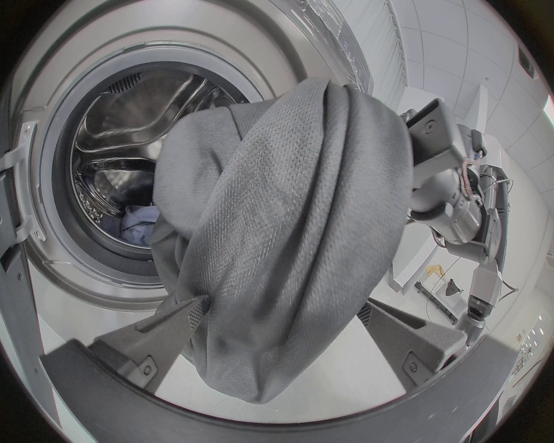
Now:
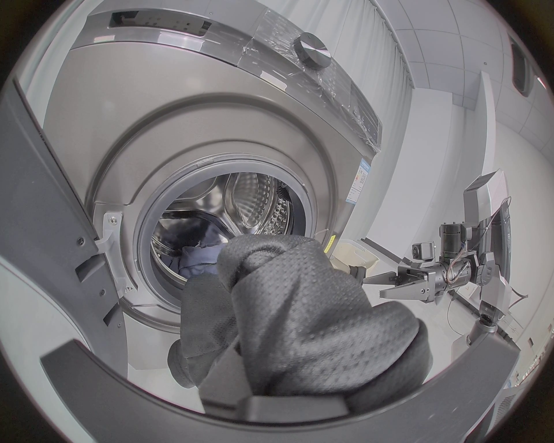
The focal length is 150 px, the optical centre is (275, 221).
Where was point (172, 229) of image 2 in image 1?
[121, 186]
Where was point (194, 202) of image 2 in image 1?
[147, 149]
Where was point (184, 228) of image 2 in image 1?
[133, 184]
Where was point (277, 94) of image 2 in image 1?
out of view
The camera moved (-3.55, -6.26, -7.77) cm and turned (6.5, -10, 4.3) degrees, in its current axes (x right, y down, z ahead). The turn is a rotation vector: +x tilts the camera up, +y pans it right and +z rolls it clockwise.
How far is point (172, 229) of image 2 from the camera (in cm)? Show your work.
Match in image 1: (121, 186)
Lens distortion: too large to triangulate
Depth ≈ 46.7 cm
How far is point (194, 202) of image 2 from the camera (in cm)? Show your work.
Match in image 1: (147, 149)
Lens distortion: too large to triangulate
Depth ≈ 43.0 cm
